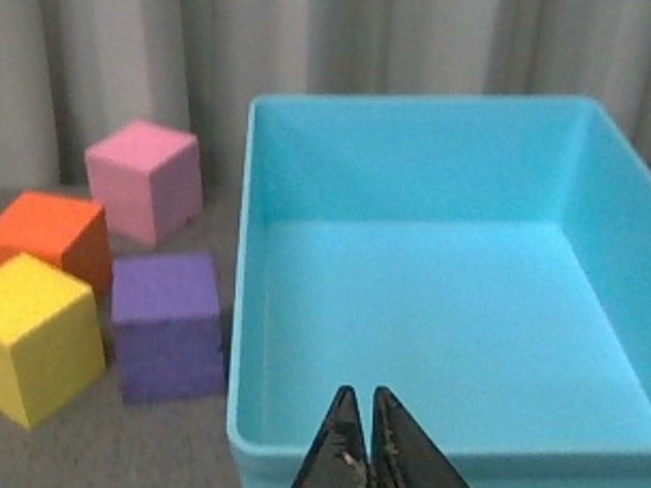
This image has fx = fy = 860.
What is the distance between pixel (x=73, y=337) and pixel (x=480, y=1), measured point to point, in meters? Approximately 0.386 m.
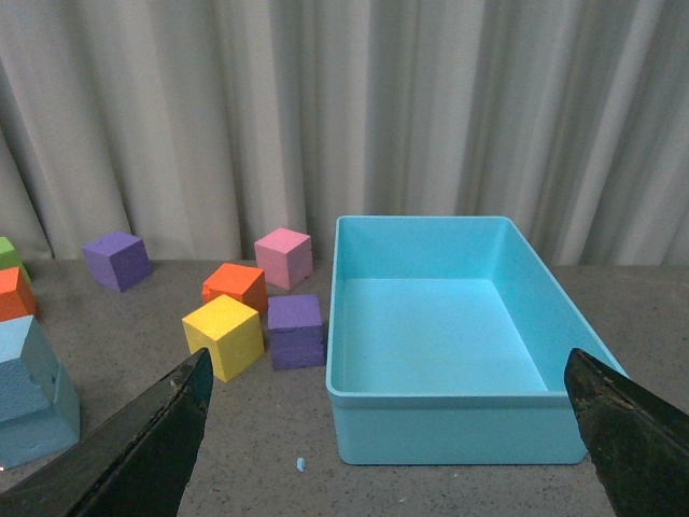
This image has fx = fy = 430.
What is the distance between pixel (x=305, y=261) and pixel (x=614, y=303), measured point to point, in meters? Approximately 0.449 m.
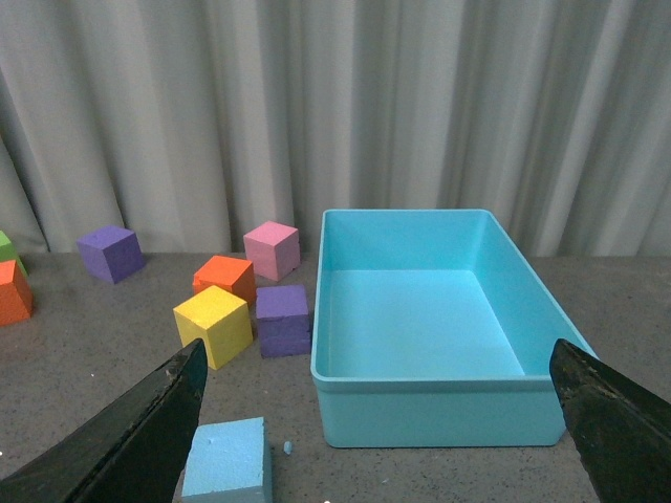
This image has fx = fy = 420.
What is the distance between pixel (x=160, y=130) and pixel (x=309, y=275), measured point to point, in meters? Approximately 0.309 m.
